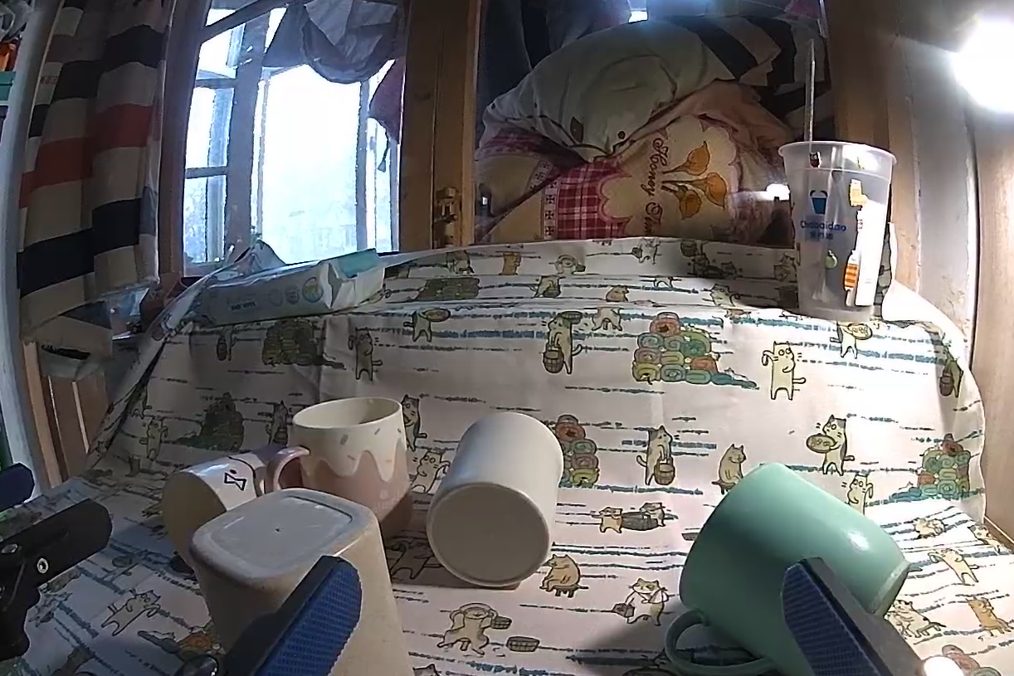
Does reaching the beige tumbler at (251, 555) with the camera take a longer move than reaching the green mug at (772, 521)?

no

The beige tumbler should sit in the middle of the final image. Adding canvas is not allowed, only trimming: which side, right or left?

right

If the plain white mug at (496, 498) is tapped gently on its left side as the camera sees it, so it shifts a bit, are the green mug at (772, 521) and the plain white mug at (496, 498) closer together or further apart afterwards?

closer together

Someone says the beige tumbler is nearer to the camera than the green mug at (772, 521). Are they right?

yes

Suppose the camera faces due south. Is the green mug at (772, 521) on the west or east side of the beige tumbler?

west

